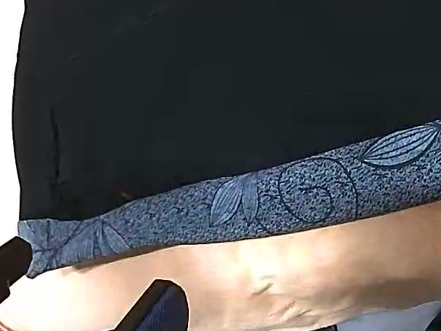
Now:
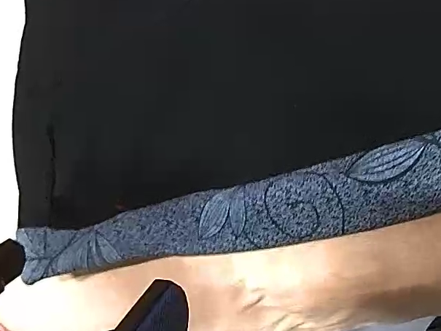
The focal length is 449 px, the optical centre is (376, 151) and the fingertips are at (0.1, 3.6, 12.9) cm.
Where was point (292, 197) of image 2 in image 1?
[306, 182]
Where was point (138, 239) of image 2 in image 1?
[147, 228]
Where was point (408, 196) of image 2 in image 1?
[421, 180]
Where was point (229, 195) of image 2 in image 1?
[241, 181]
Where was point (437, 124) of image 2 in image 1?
out of view
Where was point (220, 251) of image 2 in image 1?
[231, 238]
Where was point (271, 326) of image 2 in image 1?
[278, 314]
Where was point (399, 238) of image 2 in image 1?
[410, 223]
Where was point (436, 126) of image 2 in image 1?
out of view
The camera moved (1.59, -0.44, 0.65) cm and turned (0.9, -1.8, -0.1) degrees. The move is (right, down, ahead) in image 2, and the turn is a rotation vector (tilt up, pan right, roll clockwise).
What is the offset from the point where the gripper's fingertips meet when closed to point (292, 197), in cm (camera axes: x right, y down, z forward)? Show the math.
Same point in image 1: (306, 182)
Lens distortion: small
Without the rotation = (306, 182) rotated by (-0.9, 1.8, 0.1) degrees = (320, 189)
Parallax in x = 320 − 292 = 28 px
Pixels from centre = 320 − 376 = -56 px
Depth = (focal length × move right − pixels from centre × move ahead) ÷ parallax = (449 × 1.59 − (-56) × 0.65) ÷ 28 = (713.91 − (-36.4)) ÷ 28 = 750.31 ÷ 28 = 26.8 cm
Right of the camera = (x − centre x) × depth ÷ focal length = (292 − 376) × 26.8 ÷ 449 = -5.0 cm
Down from the camera = (y − centre y) × depth ÷ focal length = (197 − 151) × 26.8 ÷ 449 = 2.7 cm
From the fingertips = (right, down, depth) − fingertips = (-5.0, 2.7, 26.8) − (0.1, 3.6, 12.9) = (-5.1, -0.9, 13.9) cm
Between the fingers? no
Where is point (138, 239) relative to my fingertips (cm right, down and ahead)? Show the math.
Same point in image 1: (147, 228)
Lens distortion: too large to triangulate
Depth ≈ 28.4 cm
Right of the camera ≈ -17.0 cm
Down from the camera ≈ 6.3 cm
From the fingertips = (right, down, depth) − fingertips = (-17.0, 6.3, 28.4) − (0.1, 3.6, 12.9) = (-17.1, 2.7, 15.5) cm
Between the fingers? no
